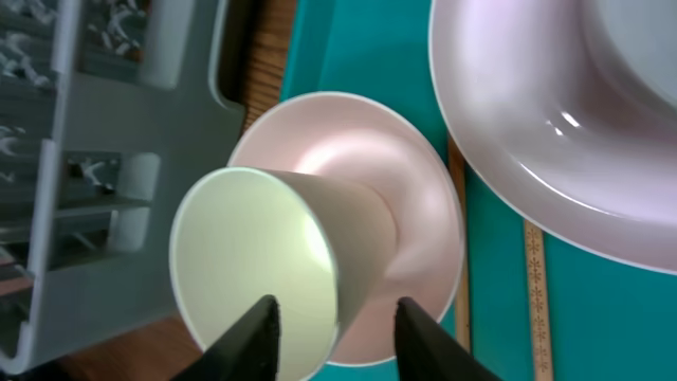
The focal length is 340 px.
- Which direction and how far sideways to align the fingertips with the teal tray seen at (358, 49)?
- I'd say 11 millimeters right.
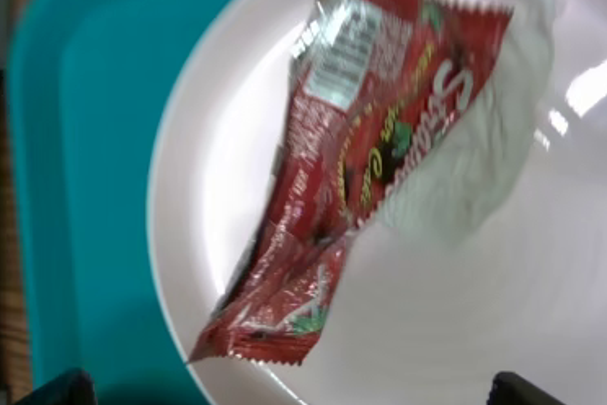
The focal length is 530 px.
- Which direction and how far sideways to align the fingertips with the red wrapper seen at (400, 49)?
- I'd say 31 millimeters right.
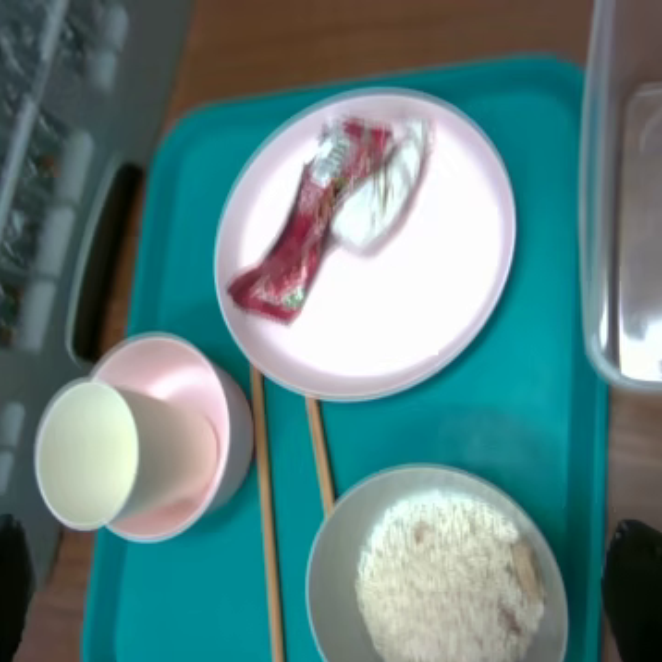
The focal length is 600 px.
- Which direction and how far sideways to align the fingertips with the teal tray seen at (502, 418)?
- I'd say 97 millimeters right.
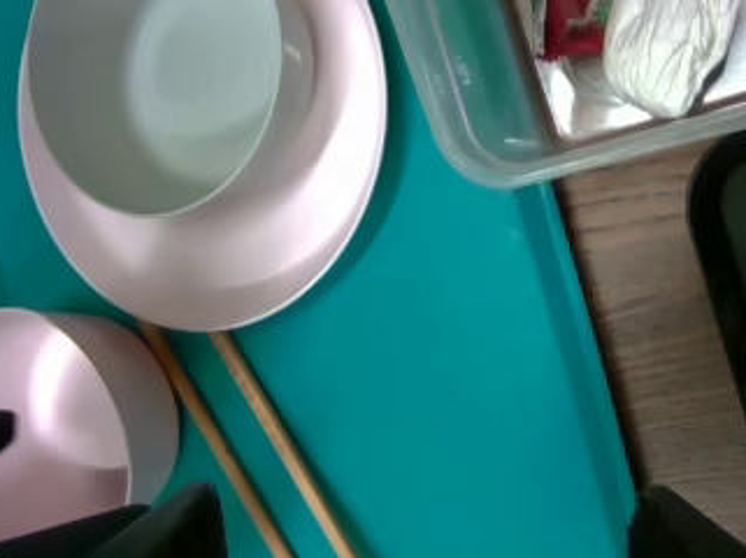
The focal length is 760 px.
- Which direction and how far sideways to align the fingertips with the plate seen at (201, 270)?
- I'd say 100 millimeters left.
